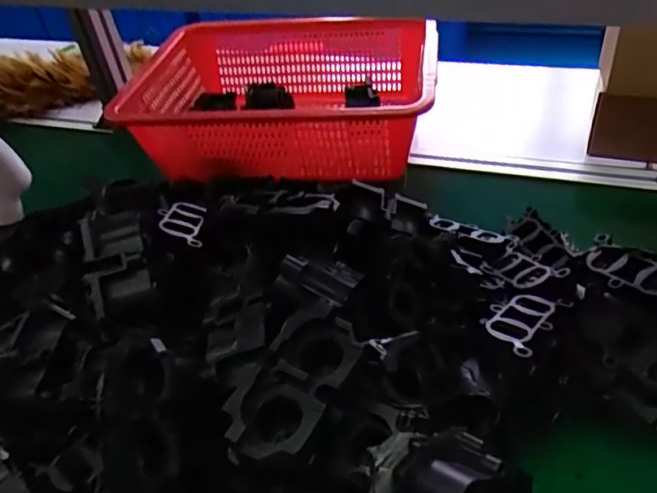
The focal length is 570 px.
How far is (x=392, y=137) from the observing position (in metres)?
0.665

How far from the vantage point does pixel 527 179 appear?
0.731m

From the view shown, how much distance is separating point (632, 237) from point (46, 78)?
88.7 centimetres

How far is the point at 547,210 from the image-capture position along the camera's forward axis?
2.339 ft

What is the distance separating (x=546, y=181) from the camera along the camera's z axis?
28.27 inches

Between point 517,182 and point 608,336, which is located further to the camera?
point 517,182

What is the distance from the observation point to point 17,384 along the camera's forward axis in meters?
0.393

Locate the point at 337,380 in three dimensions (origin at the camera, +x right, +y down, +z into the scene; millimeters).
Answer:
(6, 77, 327)

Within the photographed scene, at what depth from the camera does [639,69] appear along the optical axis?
630 millimetres

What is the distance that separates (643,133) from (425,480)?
1.783ft

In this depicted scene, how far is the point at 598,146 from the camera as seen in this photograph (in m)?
0.691

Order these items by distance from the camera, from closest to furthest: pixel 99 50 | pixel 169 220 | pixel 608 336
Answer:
pixel 608 336
pixel 169 220
pixel 99 50

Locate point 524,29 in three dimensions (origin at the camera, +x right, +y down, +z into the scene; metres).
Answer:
(0.259, -0.286, 0.737)

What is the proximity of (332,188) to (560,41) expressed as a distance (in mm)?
424

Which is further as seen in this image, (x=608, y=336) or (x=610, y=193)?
(x=610, y=193)

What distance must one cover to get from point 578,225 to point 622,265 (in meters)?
0.263

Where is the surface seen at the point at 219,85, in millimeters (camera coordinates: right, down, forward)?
(-172, -257, 914)

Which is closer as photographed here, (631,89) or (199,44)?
(631,89)

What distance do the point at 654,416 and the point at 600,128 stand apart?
41.3 cm

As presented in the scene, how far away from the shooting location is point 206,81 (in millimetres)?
894

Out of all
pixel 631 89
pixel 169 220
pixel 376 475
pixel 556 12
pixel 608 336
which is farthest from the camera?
pixel 556 12

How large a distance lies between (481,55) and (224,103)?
38.0cm

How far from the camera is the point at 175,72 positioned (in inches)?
32.95
